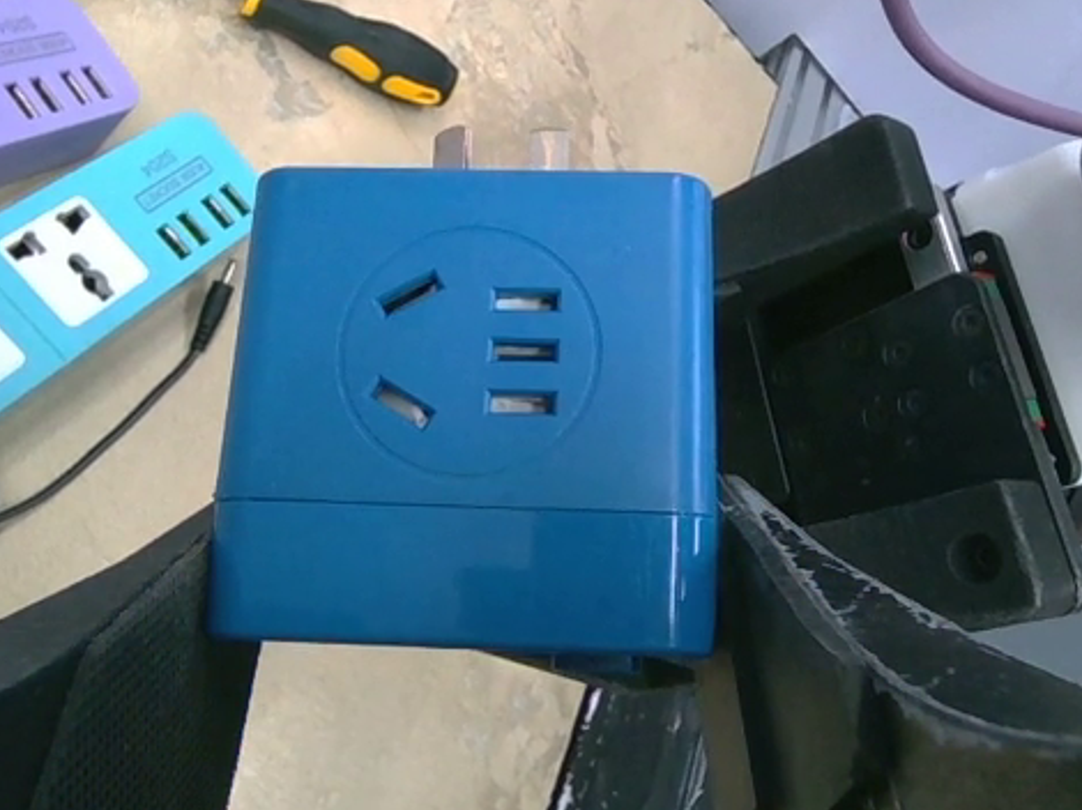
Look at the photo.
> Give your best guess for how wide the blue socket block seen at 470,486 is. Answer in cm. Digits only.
5.9
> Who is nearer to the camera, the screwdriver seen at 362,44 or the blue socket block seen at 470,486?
blue socket block
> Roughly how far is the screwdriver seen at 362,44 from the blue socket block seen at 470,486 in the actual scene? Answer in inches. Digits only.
14.1
